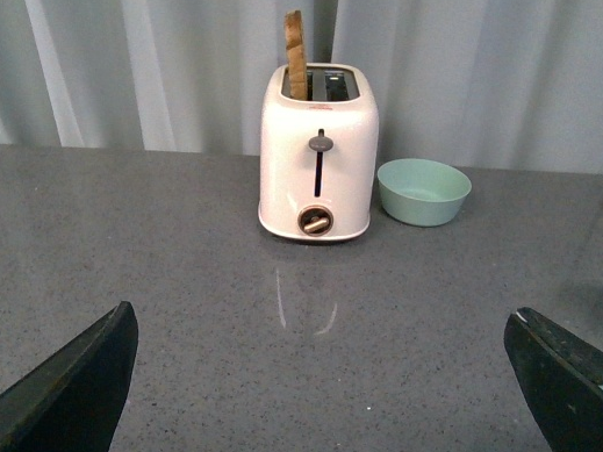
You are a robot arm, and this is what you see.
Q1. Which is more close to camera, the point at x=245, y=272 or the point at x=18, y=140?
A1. The point at x=245, y=272.

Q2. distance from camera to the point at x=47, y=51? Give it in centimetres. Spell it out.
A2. Sixty-eight centimetres.

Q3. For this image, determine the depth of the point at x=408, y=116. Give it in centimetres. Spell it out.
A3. Seventy-one centimetres.

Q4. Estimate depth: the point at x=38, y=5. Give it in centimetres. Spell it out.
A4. Sixty-four centimetres.

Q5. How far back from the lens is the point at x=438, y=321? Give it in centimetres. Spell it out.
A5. Forty-five centimetres.

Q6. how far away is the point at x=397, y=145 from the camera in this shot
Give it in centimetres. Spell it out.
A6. Seventy-four centimetres.

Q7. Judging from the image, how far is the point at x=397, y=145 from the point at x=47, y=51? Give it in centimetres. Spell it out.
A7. Fifty-six centimetres.

